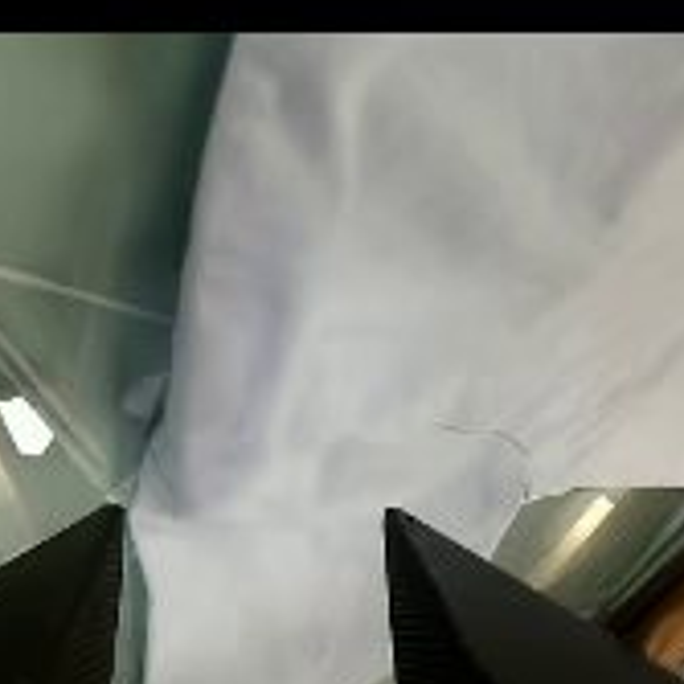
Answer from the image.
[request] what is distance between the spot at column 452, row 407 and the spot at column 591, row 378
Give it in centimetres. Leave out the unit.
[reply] 10.1
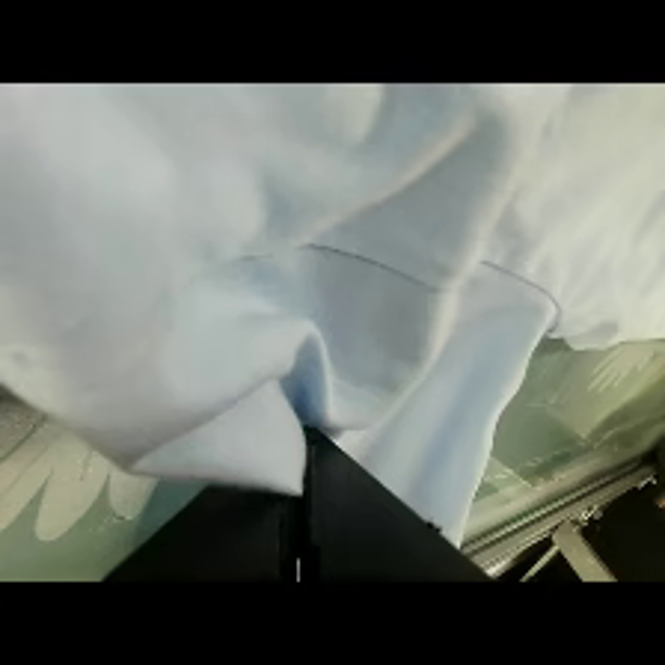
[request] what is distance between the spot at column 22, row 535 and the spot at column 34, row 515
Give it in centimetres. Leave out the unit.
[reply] 0.7
